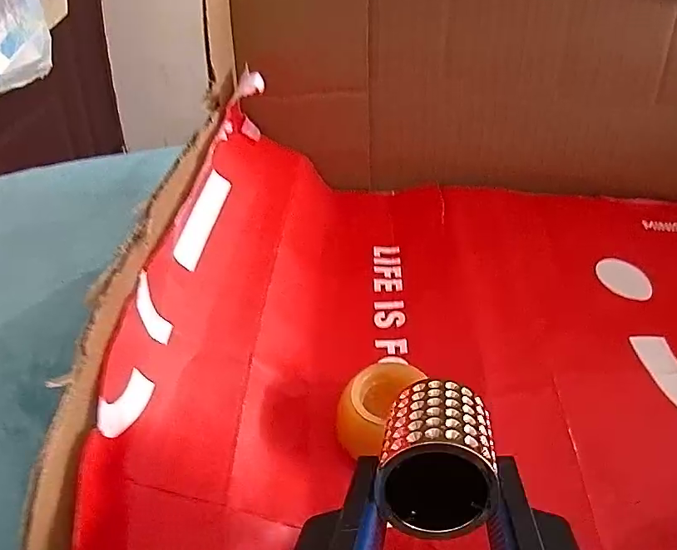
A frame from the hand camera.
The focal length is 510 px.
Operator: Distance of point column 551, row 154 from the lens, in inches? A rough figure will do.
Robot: About 11 in from the camera.
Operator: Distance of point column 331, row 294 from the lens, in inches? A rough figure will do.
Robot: About 9 in from the camera.
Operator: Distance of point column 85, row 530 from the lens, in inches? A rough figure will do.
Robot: About 4 in from the camera.
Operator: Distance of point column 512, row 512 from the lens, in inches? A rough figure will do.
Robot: About 3 in from the camera.
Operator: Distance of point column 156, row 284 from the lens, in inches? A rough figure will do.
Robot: About 7 in from the camera.
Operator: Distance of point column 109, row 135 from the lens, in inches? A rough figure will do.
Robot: About 51 in from the camera.
